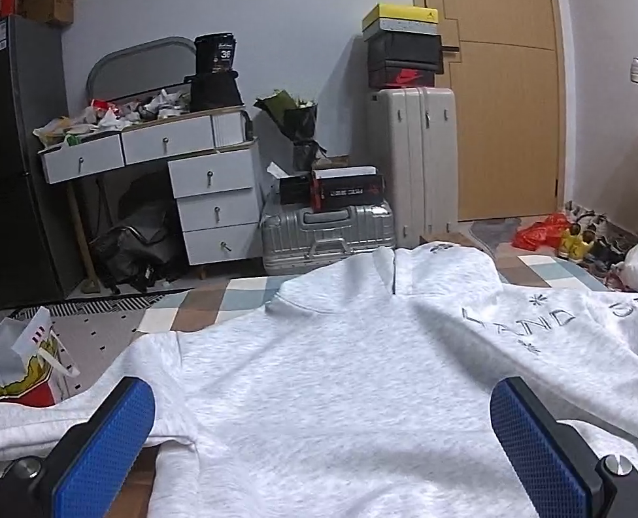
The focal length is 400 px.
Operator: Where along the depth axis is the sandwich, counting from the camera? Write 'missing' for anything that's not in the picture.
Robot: missing
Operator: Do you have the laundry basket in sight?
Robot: nope
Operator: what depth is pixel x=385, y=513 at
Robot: Depth: 0.23 m.
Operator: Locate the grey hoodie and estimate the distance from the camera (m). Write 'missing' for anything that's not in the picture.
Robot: x=341, y=449, 0.28 m
